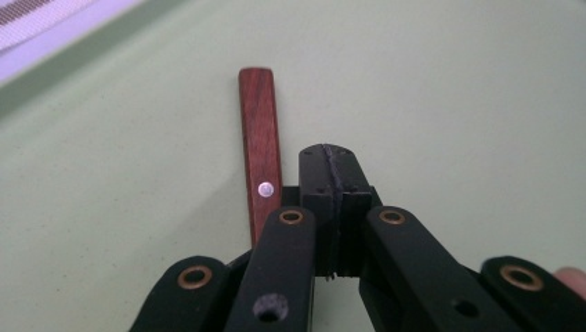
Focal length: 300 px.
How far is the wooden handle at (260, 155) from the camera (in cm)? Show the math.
True size ≈ 1.6 cm
Edge pixels: (245, 157), (280, 154)
Size in pixels = √((280 - 245)² + (157 - 154)²) = 35 px
Distance = focal length × true size / size in pixels = 300 × 1.6 / 35 = 13.7 cm
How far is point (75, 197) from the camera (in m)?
0.118
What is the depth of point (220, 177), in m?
0.130
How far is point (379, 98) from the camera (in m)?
0.161
